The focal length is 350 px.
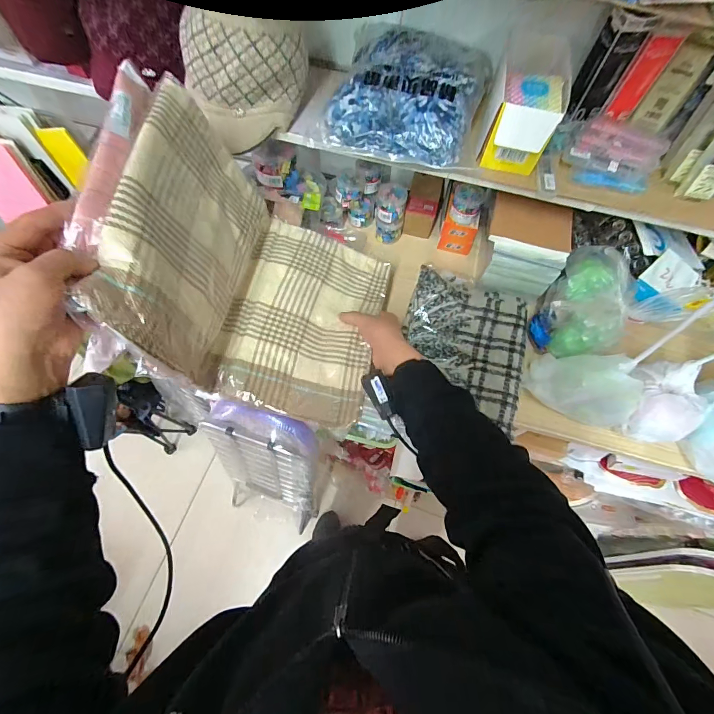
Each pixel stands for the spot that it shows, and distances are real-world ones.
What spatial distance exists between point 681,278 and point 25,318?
0.936m

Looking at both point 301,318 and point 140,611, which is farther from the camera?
point 140,611

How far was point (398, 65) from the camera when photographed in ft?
1.752

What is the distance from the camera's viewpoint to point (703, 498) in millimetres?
773

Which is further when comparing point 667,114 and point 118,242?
point 667,114

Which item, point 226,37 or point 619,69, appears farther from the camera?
point 619,69

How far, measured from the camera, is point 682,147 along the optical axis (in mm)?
561

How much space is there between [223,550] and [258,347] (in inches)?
49.94

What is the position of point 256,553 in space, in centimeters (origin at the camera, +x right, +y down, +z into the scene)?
(-42.5, 83.0, 149.2)

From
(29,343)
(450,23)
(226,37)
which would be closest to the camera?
(29,343)

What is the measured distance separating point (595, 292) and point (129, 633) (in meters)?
1.779

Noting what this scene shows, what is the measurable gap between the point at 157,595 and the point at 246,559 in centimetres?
34.0

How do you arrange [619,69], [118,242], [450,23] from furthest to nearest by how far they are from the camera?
[450,23], [619,69], [118,242]

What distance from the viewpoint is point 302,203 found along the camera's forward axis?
72.3cm

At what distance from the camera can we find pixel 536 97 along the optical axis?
0.508m

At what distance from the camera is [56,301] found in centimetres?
31.3

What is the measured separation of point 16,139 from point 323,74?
0.658 m

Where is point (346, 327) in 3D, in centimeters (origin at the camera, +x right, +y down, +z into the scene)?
(-1.9, -5.2, 62.2)

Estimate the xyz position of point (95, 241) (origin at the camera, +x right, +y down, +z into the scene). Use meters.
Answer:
(-0.263, -0.116, 0.354)

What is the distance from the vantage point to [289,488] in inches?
42.58

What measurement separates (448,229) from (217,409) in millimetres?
657

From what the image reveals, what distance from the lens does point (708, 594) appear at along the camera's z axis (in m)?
1.469

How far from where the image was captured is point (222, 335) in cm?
56.3
